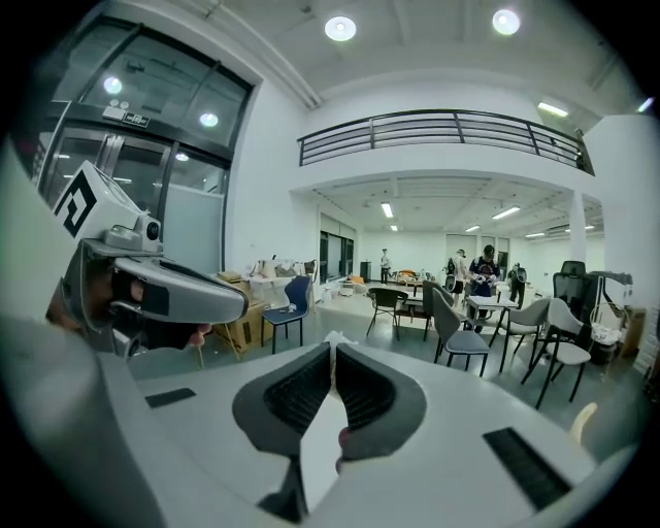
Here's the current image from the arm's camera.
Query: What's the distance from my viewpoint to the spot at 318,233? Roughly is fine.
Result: Roughly 14 ft
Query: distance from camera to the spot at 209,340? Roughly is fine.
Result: Roughly 5 ft
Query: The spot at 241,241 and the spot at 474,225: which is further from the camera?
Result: The spot at 474,225
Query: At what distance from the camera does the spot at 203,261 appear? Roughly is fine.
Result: Roughly 7 ft
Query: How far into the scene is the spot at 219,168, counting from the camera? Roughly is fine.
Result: Roughly 7 ft
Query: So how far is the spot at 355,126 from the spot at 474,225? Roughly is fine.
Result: Roughly 17 ft
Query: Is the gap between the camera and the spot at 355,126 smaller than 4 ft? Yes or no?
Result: No
